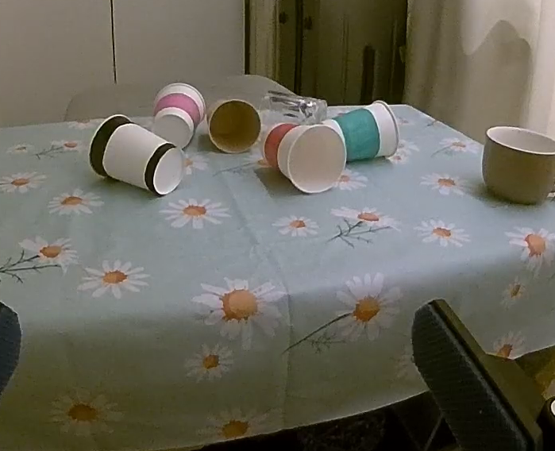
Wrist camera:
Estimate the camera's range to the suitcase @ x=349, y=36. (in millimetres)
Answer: about 1372 mm
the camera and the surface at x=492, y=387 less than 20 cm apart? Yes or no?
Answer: yes
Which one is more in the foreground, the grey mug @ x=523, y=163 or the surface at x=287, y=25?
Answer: the grey mug @ x=523, y=163
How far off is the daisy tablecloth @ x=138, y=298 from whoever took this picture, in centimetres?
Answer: about 35.1 cm
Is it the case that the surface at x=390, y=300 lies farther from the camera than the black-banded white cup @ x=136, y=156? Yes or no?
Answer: no
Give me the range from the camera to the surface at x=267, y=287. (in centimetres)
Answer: about 37.6 cm
